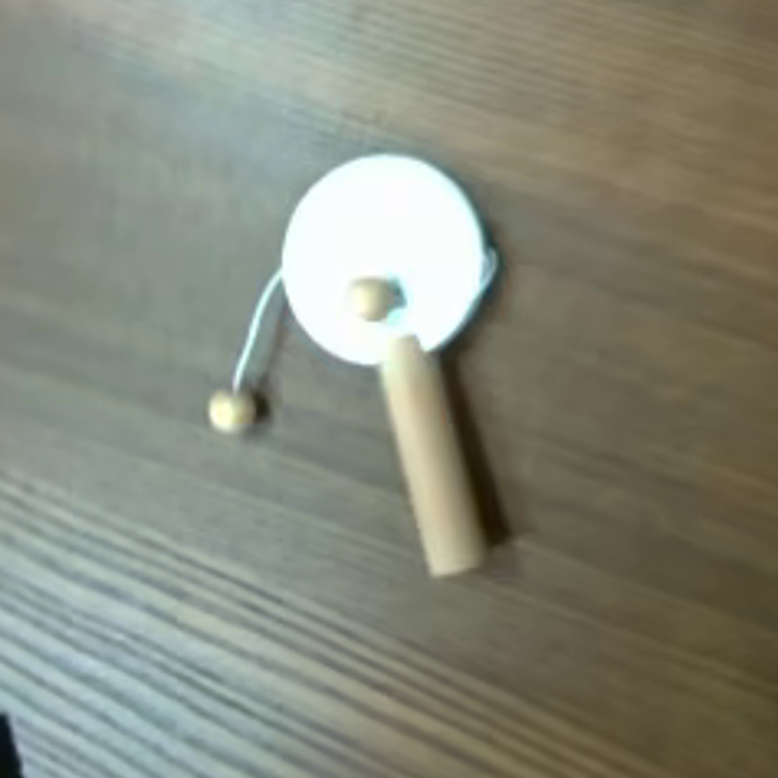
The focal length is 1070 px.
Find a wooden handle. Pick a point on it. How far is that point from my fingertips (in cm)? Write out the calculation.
Where the fingertips would meet: at (485, 764), depth ≈ 9.5 cm
Wooden handle: at (421, 428), depth ≈ 25.5 cm
Ahead = object depth - fingertip depth = 25.5 - 9.5 = 16.0 cm
Right of the fingertips ≈ -1.7 cm
Down from the fingertips ≈ -2.4 cm
Total distance = √(ahead² + right² + down²) = √(16.0² + (-1.7)² + (-2.4)²) = 16.3 cm
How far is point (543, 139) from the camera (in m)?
0.261
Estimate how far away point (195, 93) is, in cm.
27.6
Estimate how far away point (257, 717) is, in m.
0.288
